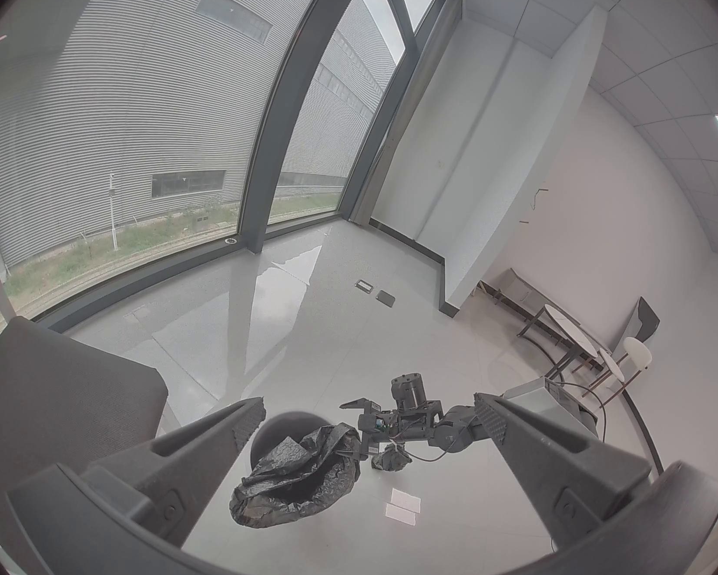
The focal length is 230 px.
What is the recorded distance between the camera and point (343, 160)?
204.9 centimetres

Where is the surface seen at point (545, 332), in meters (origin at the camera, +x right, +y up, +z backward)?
(2.375, -0.565, -2.322)

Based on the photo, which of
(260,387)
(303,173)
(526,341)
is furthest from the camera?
(526,341)

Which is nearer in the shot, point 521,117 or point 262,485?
point 262,485

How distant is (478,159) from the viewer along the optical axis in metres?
2.116

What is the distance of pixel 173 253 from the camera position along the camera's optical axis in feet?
3.039

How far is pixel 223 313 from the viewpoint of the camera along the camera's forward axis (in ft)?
2.925

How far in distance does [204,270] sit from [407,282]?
58.38 inches

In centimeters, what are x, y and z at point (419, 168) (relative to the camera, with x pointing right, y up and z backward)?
(70.1, 139.1, -240.1)

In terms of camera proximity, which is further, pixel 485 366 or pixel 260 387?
pixel 485 366

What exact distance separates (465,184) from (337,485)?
278.2 cm

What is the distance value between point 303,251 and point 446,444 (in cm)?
152.0

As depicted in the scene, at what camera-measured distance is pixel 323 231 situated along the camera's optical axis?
2056 millimetres

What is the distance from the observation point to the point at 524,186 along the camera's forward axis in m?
1.183

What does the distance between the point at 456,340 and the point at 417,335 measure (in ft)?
1.121

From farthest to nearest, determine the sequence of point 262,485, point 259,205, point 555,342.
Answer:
1. point 555,342
2. point 259,205
3. point 262,485

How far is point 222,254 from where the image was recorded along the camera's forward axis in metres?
1.169

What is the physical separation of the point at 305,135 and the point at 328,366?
1.444m

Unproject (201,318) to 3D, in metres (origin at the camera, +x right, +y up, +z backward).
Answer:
(-0.655, -0.129, -0.820)

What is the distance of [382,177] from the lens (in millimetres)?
2383

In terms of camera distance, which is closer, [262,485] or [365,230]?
[262,485]

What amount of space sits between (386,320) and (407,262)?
1.134m

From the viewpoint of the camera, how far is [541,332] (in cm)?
232.4
